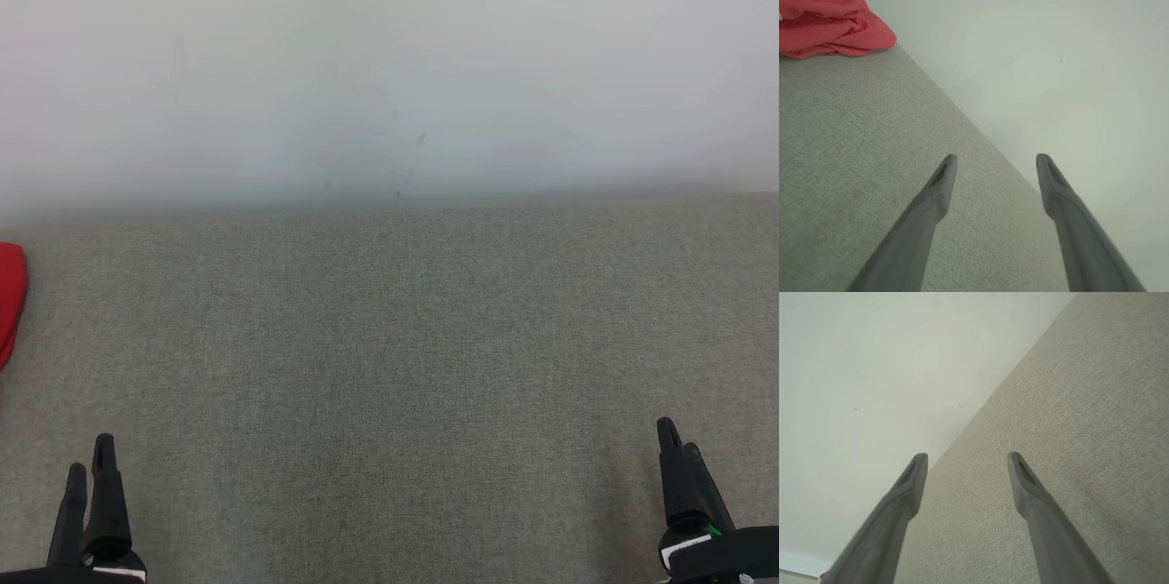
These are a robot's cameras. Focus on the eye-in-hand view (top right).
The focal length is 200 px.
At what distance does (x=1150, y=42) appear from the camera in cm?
46.2

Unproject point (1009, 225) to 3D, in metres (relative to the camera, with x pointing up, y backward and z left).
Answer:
(-0.129, -0.307, -0.059)

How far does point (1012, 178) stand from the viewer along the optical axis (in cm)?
43.2

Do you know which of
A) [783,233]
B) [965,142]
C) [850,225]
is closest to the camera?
[783,233]

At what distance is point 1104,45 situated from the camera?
48.4 centimetres

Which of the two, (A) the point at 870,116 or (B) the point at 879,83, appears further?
(B) the point at 879,83

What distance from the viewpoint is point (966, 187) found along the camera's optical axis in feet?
0.917

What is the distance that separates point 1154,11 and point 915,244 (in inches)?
27.63

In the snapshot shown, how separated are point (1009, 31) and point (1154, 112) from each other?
495 mm

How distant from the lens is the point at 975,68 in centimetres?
55.8

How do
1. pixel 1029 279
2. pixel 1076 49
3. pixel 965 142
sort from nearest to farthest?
pixel 1029 279
pixel 965 142
pixel 1076 49

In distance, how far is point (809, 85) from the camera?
0.657ft

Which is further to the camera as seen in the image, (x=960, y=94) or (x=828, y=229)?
(x=960, y=94)

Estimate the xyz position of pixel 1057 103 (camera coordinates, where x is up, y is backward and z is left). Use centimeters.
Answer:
(12.7, -56.5, -24.9)

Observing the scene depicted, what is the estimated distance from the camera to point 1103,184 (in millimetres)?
659

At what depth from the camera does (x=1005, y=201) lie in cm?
33.9

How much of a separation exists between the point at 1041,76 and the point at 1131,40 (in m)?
0.245

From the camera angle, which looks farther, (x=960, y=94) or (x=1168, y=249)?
(x=1168, y=249)

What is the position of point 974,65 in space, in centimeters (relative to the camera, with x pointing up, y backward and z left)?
(22.4, -55.5, -0.2)

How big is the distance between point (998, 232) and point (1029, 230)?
0.329 ft

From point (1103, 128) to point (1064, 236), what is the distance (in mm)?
633

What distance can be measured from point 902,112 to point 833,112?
87 millimetres

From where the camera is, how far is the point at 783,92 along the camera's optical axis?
7.01 inches
